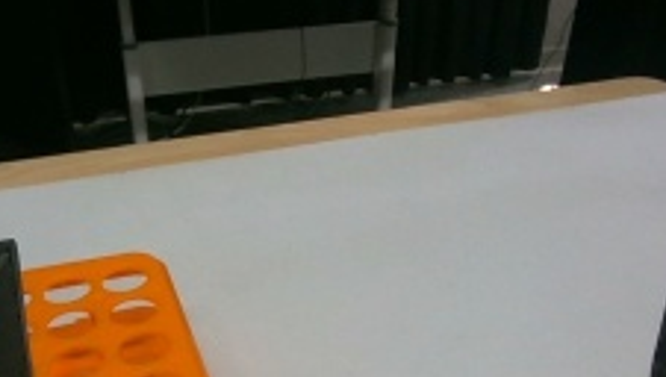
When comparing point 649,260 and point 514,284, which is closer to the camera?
point 514,284

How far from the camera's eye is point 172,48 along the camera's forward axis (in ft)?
5.760

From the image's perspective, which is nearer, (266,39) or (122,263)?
(122,263)

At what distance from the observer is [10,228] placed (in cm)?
37.4

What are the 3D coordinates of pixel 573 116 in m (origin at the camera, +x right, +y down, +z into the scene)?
(0.207, -0.061, 0.580)

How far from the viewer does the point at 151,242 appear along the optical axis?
365mm

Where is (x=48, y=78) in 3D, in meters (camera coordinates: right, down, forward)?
(-0.724, -0.281, 1.599)

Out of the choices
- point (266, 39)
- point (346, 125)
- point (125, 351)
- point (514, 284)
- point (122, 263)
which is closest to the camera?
point (125, 351)

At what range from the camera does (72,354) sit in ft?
0.687

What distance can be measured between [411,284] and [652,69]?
4.182 ft

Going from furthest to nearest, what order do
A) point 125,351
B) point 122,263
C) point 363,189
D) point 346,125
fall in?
1. point 346,125
2. point 363,189
3. point 122,263
4. point 125,351

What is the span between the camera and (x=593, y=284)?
0.346m

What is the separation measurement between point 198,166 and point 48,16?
127.5cm

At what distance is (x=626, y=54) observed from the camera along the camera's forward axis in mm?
1476

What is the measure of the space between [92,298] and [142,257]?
0.033 m

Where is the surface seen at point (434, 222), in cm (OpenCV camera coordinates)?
(6.2, 2.2, 40.1)

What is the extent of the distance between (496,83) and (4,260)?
9.053 feet

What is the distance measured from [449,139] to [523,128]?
0.241 feet

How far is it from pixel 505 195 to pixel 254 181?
16.8 cm

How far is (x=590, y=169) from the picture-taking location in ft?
1.569

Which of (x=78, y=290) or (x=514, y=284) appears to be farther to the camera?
(x=514, y=284)

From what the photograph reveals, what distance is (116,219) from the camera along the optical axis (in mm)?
389

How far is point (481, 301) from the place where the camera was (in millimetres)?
327
